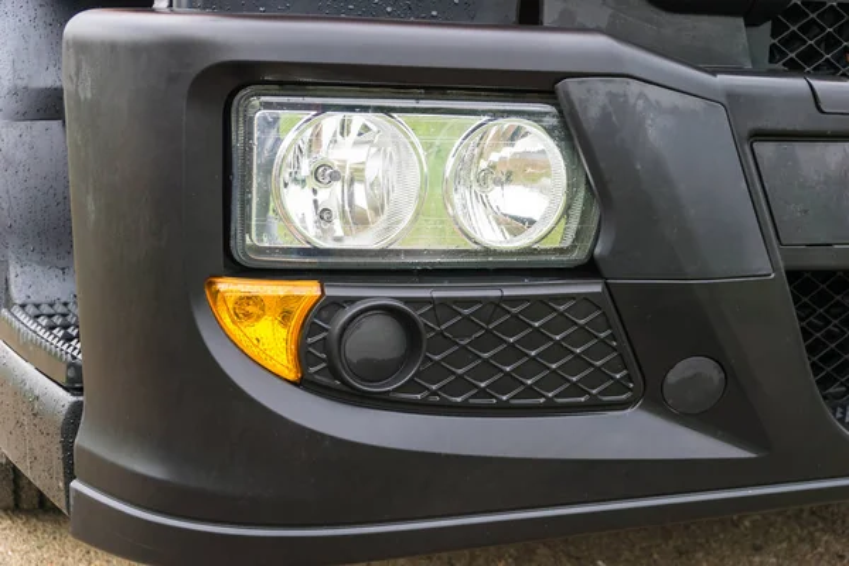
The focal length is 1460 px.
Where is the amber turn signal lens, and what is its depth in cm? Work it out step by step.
Pixel: (265, 319)
Endpoints: (212, 278), (297, 344)
Size in pixels = √((297 - 212)² + (344 - 278)²) = 108 px
True size ≈ 12.6 cm
Distance from the camera = focal length × true size / size in pixels = 1460 × 12.6 / 108 = 170.3 cm
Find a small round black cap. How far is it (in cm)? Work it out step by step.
Pixel: (375, 344)
Endpoints: (327, 361), (423, 328)
Size in pixels = √((423 - 327)² + (361 - 328)²) = 102 px
True size ≈ 12.0 cm
Distance from the camera = focal length × true size / size in pixels = 1460 × 12.0 / 102 = 171.8 cm
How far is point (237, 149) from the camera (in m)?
1.68
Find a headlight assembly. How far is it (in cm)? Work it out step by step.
Pixel: (405, 181)
Endpoints: (235, 173), (592, 195)
Size in pixels = √((592 - 235)² + (195 - 173)²) = 358 px
True size ≈ 42.2 cm
Distance from the camera = focal length × true size / size in pixels = 1460 × 42.2 / 358 = 172.1 cm
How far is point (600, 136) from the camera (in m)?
1.74
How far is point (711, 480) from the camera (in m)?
1.87
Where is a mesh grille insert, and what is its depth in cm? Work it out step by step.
Pixel: (497, 355)
Endpoints: (302, 350), (624, 358)
Size in pixels = √((624 - 302)² + (358 - 350)²) = 322 px
True size ≈ 39.1 cm
Distance from the camera = focal length × true size / size in pixels = 1460 × 39.1 / 322 = 177.3 cm
